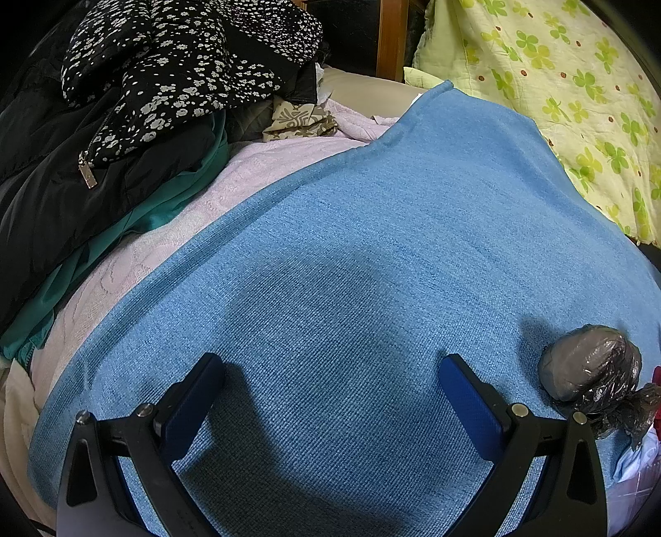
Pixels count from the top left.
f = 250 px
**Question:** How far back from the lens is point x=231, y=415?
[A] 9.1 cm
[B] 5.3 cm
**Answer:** [A] 9.1 cm

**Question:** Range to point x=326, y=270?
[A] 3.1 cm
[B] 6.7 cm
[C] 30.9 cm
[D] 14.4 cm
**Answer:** [D] 14.4 cm

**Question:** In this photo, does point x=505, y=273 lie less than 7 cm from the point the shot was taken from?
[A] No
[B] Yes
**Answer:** [A] No

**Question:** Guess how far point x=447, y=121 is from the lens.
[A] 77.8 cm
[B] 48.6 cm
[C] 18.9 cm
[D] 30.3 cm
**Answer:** [D] 30.3 cm

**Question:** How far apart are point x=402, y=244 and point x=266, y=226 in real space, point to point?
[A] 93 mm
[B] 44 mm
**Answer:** [A] 93 mm

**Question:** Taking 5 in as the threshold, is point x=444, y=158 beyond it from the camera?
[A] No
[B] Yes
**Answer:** [B] Yes

